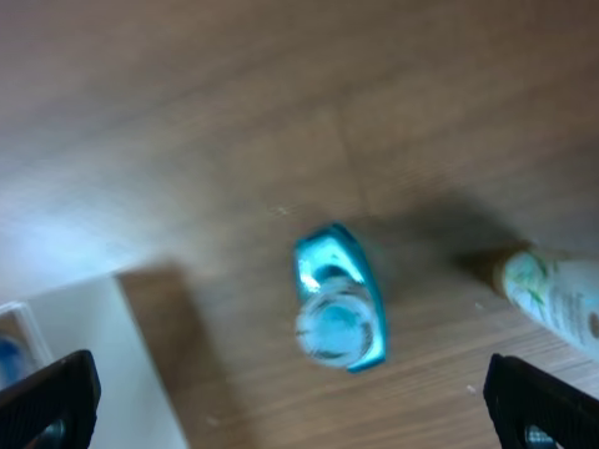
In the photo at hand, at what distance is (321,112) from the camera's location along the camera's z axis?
0.327 meters

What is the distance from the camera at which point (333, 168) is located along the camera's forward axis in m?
0.328

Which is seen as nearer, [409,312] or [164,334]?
[409,312]

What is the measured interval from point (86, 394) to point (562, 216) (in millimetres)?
333

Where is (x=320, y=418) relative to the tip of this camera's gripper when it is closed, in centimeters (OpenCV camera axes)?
(1.7, 12.9, 24.6)

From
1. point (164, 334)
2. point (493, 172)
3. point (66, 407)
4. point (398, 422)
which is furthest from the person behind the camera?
point (164, 334)

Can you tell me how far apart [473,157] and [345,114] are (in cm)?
10.6

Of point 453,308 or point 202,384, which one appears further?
point 202,384

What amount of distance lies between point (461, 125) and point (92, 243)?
0.326 meters

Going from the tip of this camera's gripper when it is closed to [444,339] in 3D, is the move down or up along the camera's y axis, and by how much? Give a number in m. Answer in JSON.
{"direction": "down", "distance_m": 0.058}

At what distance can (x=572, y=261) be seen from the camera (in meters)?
0.222

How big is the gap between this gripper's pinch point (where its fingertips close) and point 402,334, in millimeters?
253

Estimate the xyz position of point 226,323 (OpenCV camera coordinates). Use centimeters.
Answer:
(-6.2, 8.5, 34.7)

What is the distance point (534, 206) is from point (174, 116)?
30.0 centimetres

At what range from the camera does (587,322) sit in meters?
0.189

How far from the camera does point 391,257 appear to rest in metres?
0.325

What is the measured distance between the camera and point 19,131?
363 mm

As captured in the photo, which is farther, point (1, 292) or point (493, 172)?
point (1, 292)

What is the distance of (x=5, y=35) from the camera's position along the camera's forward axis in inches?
14.13

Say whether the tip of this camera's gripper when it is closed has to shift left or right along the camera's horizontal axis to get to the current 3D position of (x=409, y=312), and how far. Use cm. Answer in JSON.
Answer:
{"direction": "right", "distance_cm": 8.9}

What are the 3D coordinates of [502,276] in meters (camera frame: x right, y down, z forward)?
(0.149, 0.038, 0.296)

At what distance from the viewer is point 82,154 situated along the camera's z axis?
35.6cm

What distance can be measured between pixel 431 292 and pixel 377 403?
103 mm

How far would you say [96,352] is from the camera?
304 millimetres

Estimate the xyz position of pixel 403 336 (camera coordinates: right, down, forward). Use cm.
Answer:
(8.5, 9.1, 32.7)

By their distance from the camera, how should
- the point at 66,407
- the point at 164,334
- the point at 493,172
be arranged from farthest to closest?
1. the point at 164,334
2. the point at 493,172
3. the point at 66,407

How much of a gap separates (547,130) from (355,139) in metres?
0.146
